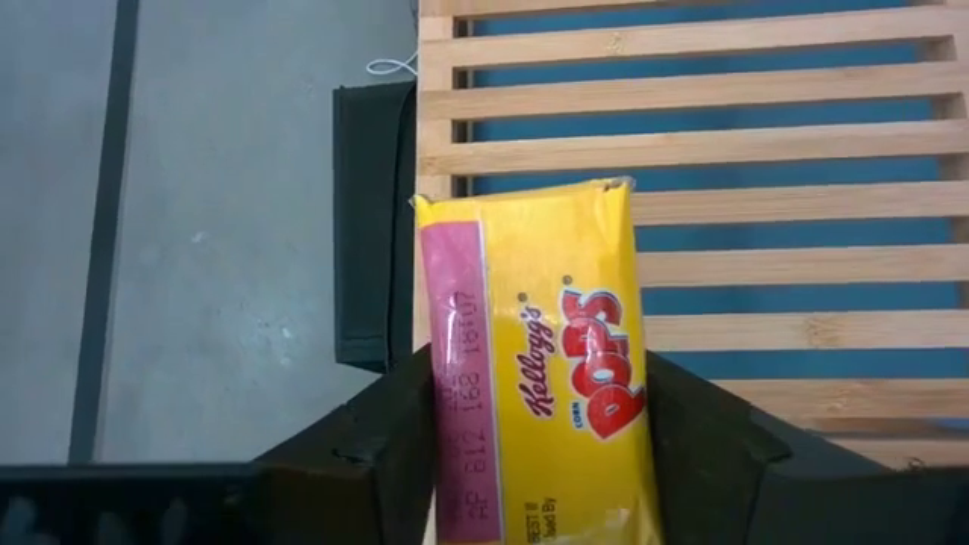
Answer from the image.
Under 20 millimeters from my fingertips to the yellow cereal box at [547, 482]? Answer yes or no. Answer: No
